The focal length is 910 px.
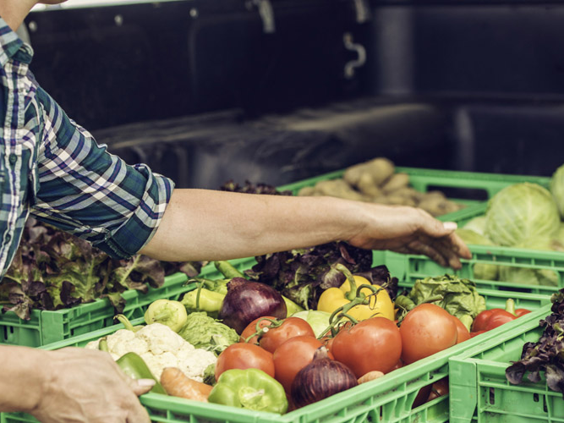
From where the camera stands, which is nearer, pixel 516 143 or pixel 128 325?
pixel 128 325

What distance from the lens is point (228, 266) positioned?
9.75ft

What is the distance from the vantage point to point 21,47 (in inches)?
69.8

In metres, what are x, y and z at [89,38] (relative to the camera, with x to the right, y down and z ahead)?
(-0.76, -0.68, 3.61)

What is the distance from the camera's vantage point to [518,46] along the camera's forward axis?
15.7ft

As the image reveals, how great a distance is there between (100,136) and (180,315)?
1320mm

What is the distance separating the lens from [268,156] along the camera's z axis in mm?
4113

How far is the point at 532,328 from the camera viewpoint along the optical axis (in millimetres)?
2377

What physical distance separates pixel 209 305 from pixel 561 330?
106cm

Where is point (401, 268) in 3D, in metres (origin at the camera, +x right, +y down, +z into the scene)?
(0.40, 0.19, 3.07)

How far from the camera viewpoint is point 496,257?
120 inches

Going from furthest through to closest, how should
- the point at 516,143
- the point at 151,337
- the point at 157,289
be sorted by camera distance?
1. the point at 516,143
2. the point at 157,289
3. the point at 151,337

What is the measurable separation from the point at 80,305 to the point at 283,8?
236 centimetres

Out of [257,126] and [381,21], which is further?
[381,21]

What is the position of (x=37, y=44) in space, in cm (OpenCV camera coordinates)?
(-90, -62, 340)

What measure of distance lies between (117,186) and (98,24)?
63.5 inches

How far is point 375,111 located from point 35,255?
2.48 metres

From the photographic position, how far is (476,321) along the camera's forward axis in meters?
2.66

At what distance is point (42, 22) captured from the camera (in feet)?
11.2

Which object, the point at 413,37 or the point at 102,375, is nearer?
the point at 102,375

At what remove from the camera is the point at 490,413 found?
6.82ft

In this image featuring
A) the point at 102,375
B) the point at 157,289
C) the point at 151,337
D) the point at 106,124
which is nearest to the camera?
the point at 102,375

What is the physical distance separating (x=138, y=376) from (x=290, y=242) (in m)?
0.67
